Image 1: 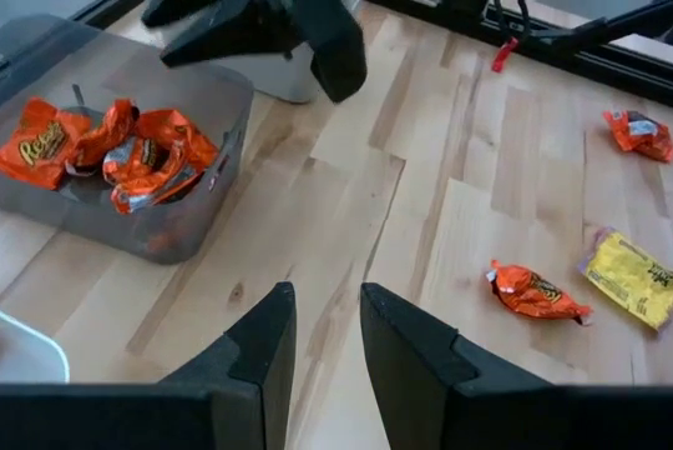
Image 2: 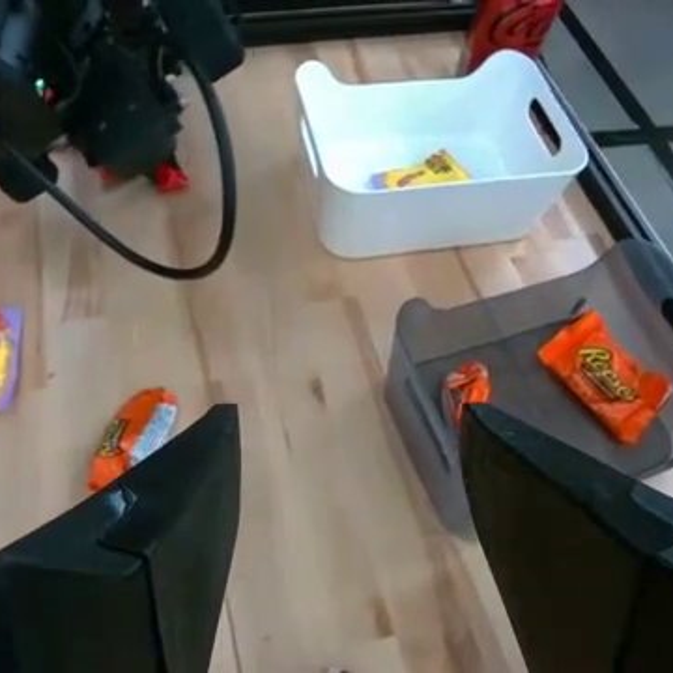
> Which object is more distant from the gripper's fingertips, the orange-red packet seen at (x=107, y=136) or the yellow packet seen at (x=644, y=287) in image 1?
the yellow packet
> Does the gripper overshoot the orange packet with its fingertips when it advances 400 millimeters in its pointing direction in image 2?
yep
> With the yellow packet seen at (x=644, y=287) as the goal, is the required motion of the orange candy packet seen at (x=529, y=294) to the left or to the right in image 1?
right
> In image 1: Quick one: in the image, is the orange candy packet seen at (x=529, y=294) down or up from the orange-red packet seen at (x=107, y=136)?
down
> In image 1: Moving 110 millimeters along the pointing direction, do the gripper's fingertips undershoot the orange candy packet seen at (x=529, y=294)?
yep
